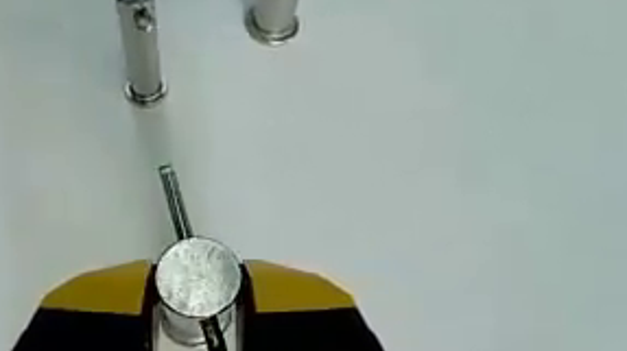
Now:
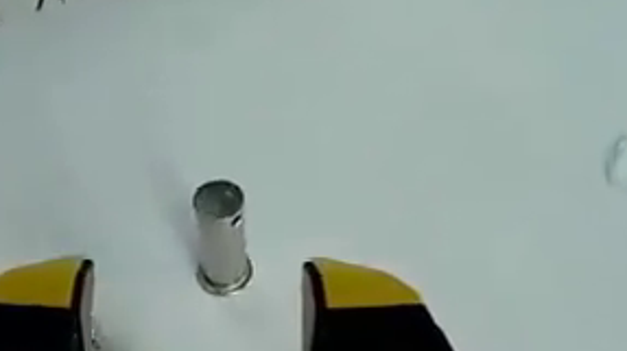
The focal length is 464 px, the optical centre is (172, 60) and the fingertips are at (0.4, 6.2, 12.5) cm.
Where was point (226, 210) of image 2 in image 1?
out of view
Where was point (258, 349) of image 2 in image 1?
[290, 100]
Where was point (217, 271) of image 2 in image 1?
[266, 16]
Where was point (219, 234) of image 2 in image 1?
out of view
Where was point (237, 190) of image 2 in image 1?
out of view
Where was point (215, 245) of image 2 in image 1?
out of view
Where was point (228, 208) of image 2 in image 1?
out of view
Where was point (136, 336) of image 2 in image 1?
[171, 61]
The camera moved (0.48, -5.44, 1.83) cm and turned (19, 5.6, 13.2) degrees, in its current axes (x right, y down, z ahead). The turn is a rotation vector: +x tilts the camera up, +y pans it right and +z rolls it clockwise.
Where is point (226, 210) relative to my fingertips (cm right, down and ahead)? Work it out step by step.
Same point in image 1: out of view, so can't triangulate
Estimated depth ≈ 16.5 cm
Right of the camera ≈ 2.0 cm
Down from the camera ≈ 5.6 cm
Offset = (right, down, depth) - fingertips = (2.0, 5.6, 16.5) - (0.4, 6.2, 12.5) = (1.6, -0.6, 4.0) cm
Between the fingers? no
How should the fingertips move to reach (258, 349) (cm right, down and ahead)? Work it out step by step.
Same point in image 1: (290, 100)
Lens distortion: too large to triangulate
Estimated depth ≈ 17.1 cm
Right of the camera ≈ 3.7 cm
Down from the camera ≈ 12.7 cm
Offset = (right, down, depth) - fingertips = (3.7, 12.7, 17.1) - (0.4, 6.2, 12.5) = (3.3, 6.5, 4.6) cm
Between the fingers? no
